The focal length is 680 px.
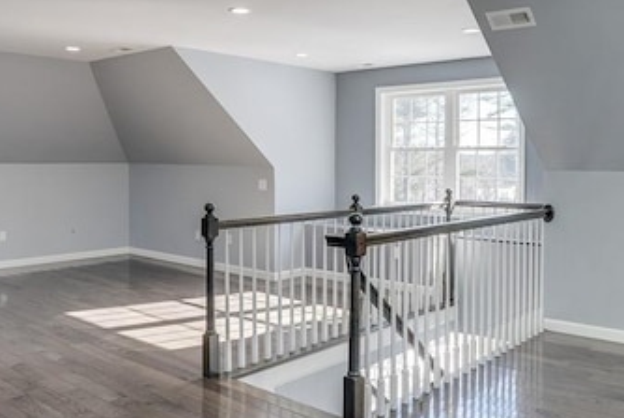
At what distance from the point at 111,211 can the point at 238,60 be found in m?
3.37

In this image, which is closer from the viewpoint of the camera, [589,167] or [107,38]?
[589,167]

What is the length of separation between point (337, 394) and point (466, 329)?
3.32 feet

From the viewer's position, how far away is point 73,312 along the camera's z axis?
619 centimetres

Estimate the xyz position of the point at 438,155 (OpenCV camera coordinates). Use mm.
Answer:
(1345, -562, 7127)

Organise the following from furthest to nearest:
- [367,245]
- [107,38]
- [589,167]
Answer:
[107,38] > [589,167] > [367,245]

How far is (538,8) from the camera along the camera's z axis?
4.05 metres

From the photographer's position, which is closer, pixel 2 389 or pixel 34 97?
pixel 2 389

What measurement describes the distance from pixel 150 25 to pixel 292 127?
2419 mm

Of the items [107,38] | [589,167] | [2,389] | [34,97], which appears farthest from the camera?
[34,97]

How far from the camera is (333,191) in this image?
27.2ft

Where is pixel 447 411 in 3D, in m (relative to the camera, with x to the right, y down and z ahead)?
(0.73, 1.09, 3.53)

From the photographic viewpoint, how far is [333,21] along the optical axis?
5.26m

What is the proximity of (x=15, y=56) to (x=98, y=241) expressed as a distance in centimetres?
280

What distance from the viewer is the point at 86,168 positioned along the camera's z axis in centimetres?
936

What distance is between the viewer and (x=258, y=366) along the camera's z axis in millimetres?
4415

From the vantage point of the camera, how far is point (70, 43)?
22.0ft

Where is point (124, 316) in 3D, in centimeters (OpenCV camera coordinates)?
(-157, 92, 601)

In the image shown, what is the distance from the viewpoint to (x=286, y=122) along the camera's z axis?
7.75 meters

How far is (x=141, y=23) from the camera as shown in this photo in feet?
18.5

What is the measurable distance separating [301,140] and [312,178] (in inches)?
18.1

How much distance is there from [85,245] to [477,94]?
18.0 feet

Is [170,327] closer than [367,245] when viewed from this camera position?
No
